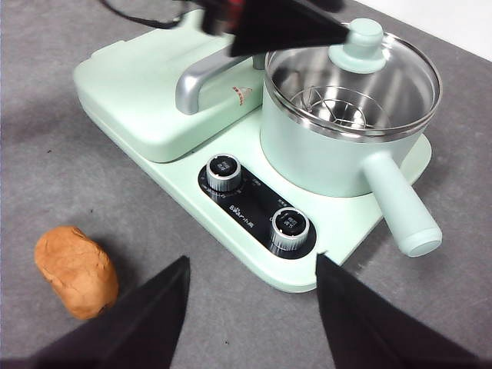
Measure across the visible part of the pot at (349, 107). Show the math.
Actual span ≈ 14.6 cm
Edges: (260, 137), (418, 137)
Apparent span = 418 − 260 = 158 px
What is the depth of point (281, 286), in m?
0.292
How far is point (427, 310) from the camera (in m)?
0.335
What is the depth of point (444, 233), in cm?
38.8
